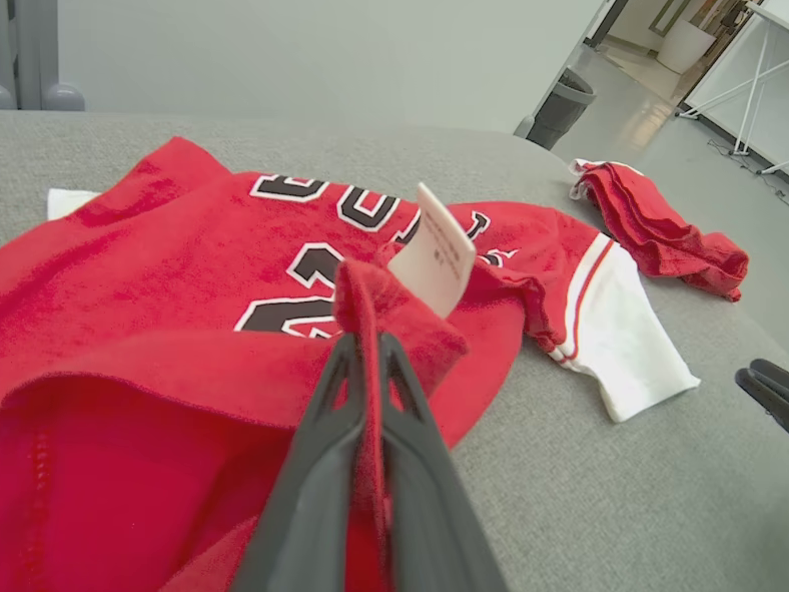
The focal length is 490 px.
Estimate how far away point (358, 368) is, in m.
0.09
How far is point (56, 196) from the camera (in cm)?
22.9
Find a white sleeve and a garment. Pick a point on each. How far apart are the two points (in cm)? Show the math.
White sleeve: at (622, 354), depth ≈ 30.7 cm
Garment: at (680, 253), depth ≈ 41.5 cm
Difference in the image plane ≈ 13.4 cm
Depth difference = 41.5 − 30.7 = 10.8 cm
Straight-line distance = √(difference in the image plane² + depth difference²) = √(13.4² + 10.8²) = 17.2 cm
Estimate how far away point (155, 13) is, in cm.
53.4
